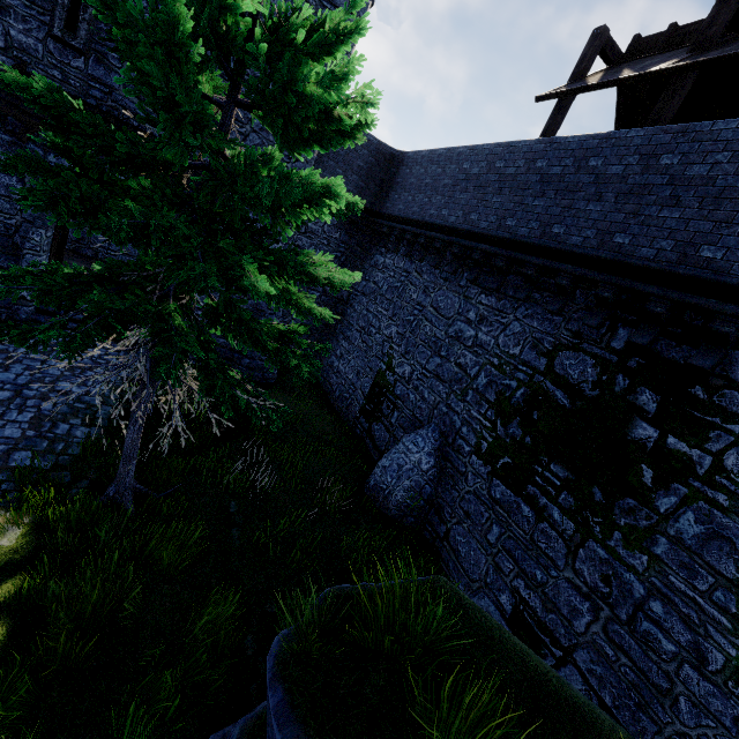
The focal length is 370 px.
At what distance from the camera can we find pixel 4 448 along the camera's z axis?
6.62 m

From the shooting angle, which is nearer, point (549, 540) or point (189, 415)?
point (549, 540)

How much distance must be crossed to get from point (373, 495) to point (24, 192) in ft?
31.2

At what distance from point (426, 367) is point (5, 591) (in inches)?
393

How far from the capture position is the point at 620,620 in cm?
620

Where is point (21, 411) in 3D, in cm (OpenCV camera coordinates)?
(-714, 86, 758)

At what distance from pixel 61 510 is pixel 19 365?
532cm

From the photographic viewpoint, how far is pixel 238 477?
8164 millimetres

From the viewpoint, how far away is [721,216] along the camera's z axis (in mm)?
5906

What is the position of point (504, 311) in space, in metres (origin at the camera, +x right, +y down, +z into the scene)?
(3.54, -1.53, 9.71)

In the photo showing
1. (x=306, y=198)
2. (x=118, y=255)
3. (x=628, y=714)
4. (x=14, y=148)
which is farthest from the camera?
(x=118, y=255)

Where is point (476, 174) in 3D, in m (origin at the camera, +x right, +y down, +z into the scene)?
(3.21, -5.85, 11.12)

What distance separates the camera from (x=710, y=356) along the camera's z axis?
5.89 meters

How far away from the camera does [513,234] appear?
9.39m

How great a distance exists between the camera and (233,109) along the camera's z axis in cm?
471

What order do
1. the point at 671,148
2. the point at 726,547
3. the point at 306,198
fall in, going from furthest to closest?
the point at 671,148
the point at 726,547
the point at 306,198

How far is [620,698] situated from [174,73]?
10.1m

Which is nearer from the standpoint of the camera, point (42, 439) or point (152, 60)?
point (152, 60)

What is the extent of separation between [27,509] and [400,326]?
10758 mm

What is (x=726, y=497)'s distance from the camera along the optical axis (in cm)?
549

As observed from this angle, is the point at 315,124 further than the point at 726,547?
No

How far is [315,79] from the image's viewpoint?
3.98m

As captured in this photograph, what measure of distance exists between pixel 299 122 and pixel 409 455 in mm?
8201
